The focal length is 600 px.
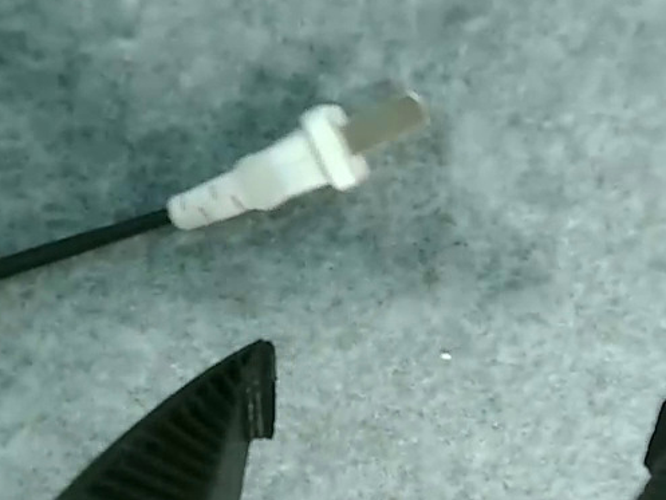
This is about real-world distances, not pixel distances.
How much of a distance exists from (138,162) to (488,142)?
71 millimetres

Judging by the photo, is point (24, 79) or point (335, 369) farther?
point (335, 369)

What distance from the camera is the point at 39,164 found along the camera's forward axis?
0.123 metres

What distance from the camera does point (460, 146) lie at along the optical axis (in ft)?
0.403

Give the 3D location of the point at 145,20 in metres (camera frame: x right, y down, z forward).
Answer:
(-0.035, -0.043, 0.114)

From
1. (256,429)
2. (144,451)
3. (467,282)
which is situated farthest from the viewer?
(467,282)

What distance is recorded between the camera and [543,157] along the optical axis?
0.407ft

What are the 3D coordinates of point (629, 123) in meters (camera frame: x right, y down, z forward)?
(0.059, -0.025, 0.122)

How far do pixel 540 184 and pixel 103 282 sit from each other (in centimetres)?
9.6

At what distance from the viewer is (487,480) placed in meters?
0.152

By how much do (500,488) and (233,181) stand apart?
103 millimetres

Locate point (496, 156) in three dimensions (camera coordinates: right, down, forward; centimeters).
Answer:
(3.3, -1.9, 12.4)

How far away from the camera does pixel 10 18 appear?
0.113 m

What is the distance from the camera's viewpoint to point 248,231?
0.421ft

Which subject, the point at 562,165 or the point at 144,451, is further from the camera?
the point at 562,165

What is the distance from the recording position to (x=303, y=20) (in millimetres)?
115

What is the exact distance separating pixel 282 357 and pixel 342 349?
1.4 cm

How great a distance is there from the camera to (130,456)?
8.9 centimetres

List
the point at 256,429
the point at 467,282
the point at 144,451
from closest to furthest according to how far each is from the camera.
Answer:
the point at 144,451
the point at 256,429
the point at 467,282

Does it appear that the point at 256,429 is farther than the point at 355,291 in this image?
No

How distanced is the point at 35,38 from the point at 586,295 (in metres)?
0.125

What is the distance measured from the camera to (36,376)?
139 millimetres

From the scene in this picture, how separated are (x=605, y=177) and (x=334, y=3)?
0.065 metres
